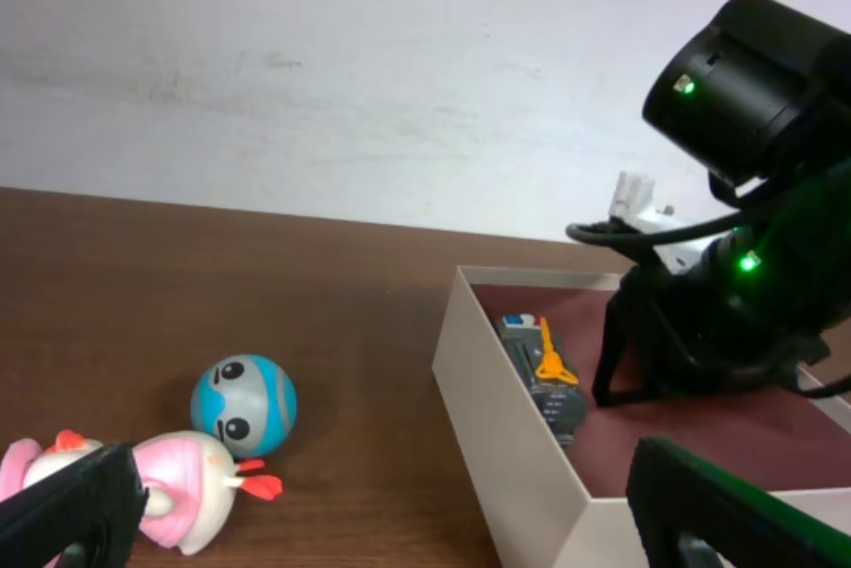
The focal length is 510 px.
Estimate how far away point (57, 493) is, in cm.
7.2
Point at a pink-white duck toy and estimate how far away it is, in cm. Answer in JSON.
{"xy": [188, 467], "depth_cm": 23.4}
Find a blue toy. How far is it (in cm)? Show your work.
Pixel: (243, 409)
Opposite edges: (205, 374), (287, 432)
Span in pixels = √((287 − 205)² + (432 − 374)²) = 100 px
Actual span ≈ 5.5 cm
Distance from the camera = focal length × actual span ÷ span in pixels = 510 × 5.5 ÷ 100 = 28.1 cm
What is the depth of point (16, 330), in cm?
36.6
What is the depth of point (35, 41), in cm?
50.0
